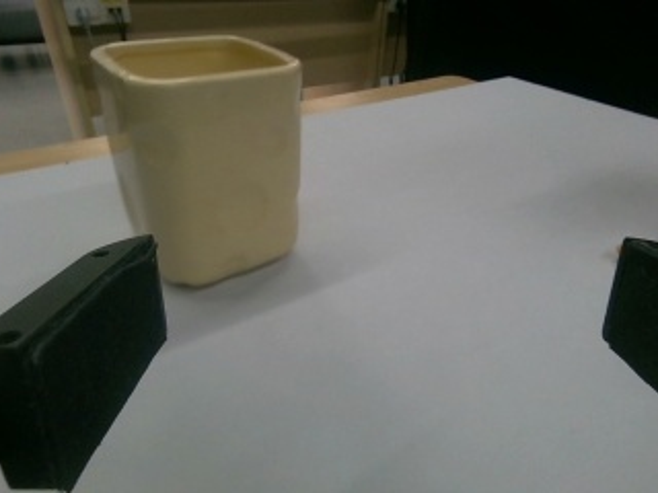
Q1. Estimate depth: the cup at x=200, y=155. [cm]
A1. Approx. 19.7 cm

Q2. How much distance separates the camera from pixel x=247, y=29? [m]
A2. Approx. 1.573 m

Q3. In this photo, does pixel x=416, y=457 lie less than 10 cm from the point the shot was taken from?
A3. Nope

